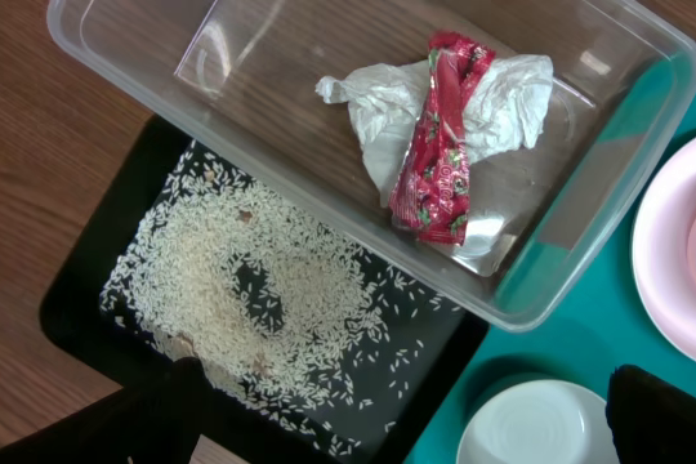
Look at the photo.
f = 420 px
How far away from the fingertips is the black tray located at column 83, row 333?
A) 33.2 centimetres
B) 5.5 centimetres
C) 18.2 centimetres
D) 10.0 centimetres
A
how much do i slide the jaws over and up or down so they're lined up on the white napkin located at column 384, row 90
A) 1.6 centimetres to the left, 3.7 centimetres down
B) 1.6 centimetres to the left, 3.7 centimetres up
B
Does reaching the red wrapper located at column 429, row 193 mean moving the hand left or right?
A) right
B) left
A
What advance is still needed to bring the fingertips level with the white napkin?
A) 104.3 centimetres
B) 60.4 centimetres
C) 34.9 centimetres
D) 20.2 centimetres
D
By how much should the gripper move forward to bring its tips level with the red wrapper?
A) 18.1 centimetres
B) 9.3 centimetres
A
